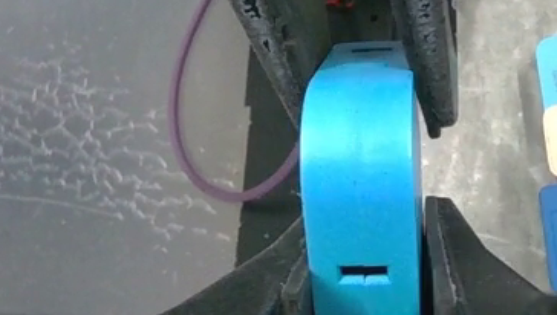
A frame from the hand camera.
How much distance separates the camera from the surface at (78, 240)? 569 millimeters.
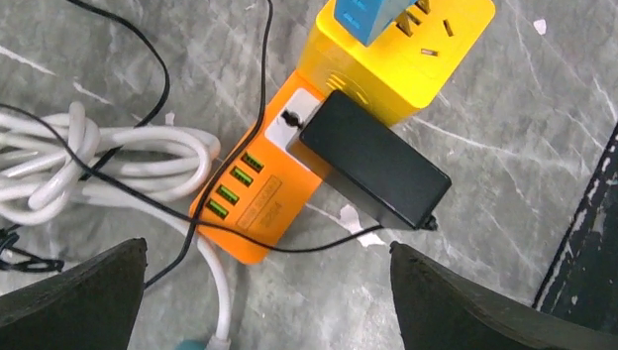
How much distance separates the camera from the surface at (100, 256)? 118 millimeters.
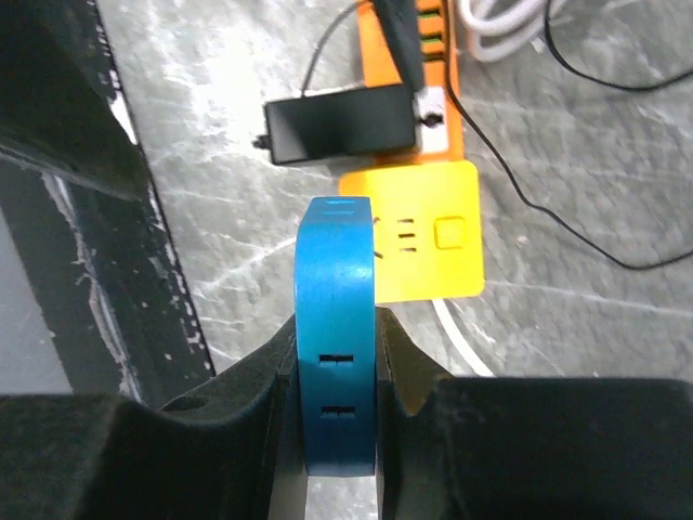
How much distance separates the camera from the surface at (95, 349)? 350 millimeters.
